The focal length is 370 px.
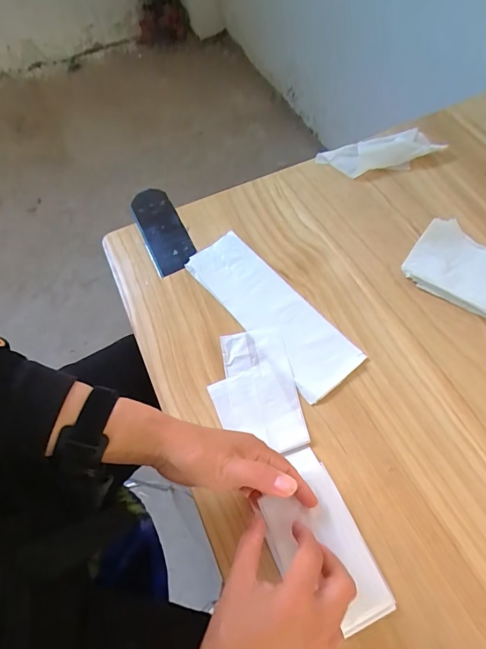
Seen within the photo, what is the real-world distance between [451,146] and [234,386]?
51.8 cm

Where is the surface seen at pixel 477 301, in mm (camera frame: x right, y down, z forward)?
(288, -29, 450)

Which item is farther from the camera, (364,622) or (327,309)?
(327,309)

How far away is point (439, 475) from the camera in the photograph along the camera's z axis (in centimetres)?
36.6

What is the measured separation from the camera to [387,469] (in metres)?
0.369

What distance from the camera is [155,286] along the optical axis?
0.498 meters

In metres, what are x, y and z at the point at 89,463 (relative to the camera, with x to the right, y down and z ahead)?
(-0.119, 0.108, 0.285)

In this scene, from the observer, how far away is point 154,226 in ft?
1.825

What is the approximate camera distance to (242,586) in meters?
0.266

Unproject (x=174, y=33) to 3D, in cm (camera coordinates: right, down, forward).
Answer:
(-38.0, -161.6, 203.6)

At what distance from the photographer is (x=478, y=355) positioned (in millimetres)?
422

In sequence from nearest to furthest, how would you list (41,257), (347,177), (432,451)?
1. (432,451)
2. (347,177)
3. (41,257)

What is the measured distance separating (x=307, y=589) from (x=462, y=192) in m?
0.553

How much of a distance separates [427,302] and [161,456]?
0.371m

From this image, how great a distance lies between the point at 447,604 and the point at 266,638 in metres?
0.181

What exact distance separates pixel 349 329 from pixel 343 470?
16.4cm

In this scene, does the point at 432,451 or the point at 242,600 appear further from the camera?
the point at 432,451

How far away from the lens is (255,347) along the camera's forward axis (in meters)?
0.441

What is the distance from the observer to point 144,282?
49.9 cm

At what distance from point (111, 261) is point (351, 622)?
481 millimetres

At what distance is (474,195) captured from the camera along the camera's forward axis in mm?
541

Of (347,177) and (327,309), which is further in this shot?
(347,177)

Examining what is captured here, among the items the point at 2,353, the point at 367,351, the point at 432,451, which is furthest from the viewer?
the point at 367,351
